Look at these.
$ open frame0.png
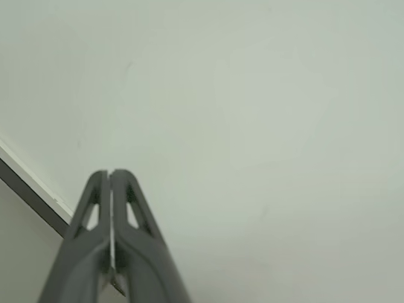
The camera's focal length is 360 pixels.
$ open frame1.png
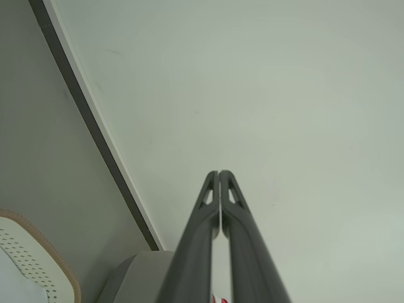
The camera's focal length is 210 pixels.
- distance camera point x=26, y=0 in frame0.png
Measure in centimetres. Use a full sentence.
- Seen from the camera, point x=26, y=0 in frame0.png lies at a depth of 53.5 cm.
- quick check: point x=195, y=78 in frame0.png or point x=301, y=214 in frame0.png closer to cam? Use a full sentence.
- In the comparison between point x=195, y=78 in frame0.png and point x=301, y=214 in frame0.png, the closer to the camera is point x=195, y=78 in frame0.png.
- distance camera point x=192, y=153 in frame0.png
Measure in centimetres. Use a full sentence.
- Seen from the camera, point x=192, y=153 in frame0.png lies at a depth of 73.3 cm.
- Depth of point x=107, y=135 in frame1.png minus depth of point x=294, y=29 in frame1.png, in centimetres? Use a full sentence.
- From the camera, point x=107, y=135 in frame1.png is more distant than point x=294, y=29 in frame1.png by 21.1 cm.
